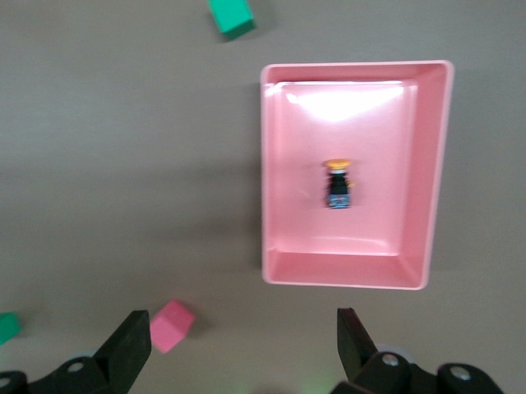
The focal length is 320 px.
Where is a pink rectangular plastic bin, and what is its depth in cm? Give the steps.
Location: (376, 115)
Edges: (357, 63), (357, 286)
Span in the image = 286 − 63 = 223 px
Physical span ≈ 32.3 cm
Depth = focal length × physical span / span in the image = 320 × 32.3 / 223 = 46.3 cm
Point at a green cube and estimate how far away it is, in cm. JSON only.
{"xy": [233, 14], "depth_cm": 45.5}
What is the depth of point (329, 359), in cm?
63.4
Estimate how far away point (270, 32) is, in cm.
50.2
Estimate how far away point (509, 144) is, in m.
0.499
